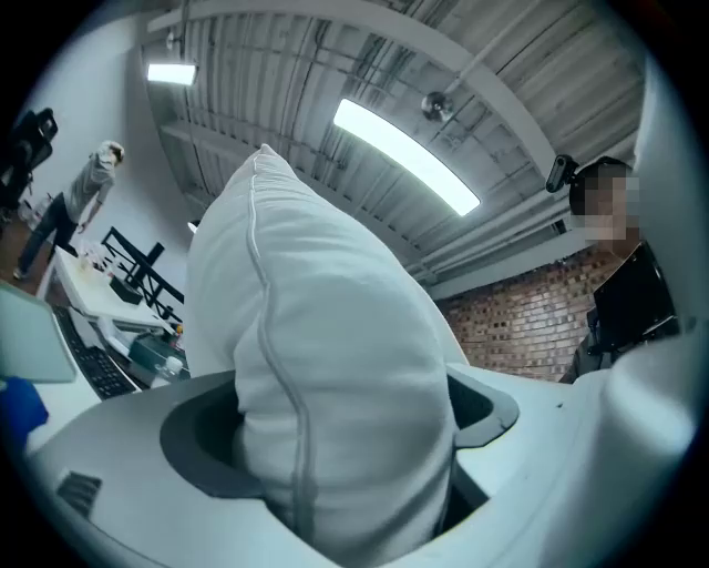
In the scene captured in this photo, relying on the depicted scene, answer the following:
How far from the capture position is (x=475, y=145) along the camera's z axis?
3.474 feet

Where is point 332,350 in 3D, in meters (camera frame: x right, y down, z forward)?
(-0.010, 0.031, 0.070)

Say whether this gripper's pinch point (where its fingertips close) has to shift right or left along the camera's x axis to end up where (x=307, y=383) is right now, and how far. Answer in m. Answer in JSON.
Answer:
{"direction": "left", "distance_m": 0.030}

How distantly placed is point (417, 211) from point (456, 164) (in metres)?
0.734

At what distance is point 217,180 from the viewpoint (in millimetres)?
2650

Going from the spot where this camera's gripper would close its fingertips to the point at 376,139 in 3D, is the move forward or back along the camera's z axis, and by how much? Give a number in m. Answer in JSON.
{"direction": "forward", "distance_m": 0.814}

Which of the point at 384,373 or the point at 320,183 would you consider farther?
the point at 320,183

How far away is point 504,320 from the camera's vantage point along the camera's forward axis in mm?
1240

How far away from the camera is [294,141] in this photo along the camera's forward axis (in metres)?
1.638

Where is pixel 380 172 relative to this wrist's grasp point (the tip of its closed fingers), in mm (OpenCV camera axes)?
(287, -1275, 1583)

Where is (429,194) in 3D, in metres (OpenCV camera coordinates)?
(0.846, -0.971, 1.684)

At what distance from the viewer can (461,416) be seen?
2.77 inches

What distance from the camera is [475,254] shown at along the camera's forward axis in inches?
63.68

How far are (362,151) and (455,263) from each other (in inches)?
65.72

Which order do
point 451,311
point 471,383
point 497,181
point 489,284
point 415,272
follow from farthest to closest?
point 415,272 → point 451,311 → point 489,284 → point 497,181 → point 471,383

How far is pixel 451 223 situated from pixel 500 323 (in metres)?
1.280

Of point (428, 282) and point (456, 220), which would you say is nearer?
point (456, 220)

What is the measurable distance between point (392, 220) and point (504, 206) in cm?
138.5

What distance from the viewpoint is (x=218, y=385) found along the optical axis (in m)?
0.069

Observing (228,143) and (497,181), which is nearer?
(497,181)

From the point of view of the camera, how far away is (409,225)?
7.112 feet

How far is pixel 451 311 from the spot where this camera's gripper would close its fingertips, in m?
2.183

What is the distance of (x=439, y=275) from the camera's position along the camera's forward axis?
247.2 centimetres

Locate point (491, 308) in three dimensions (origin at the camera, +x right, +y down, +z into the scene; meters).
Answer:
(1.402, 0.293, 1.425)

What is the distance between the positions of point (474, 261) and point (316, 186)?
232.0 cm

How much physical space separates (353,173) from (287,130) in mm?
995

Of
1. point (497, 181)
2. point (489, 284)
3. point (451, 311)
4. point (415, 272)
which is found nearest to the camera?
point (497, 181)
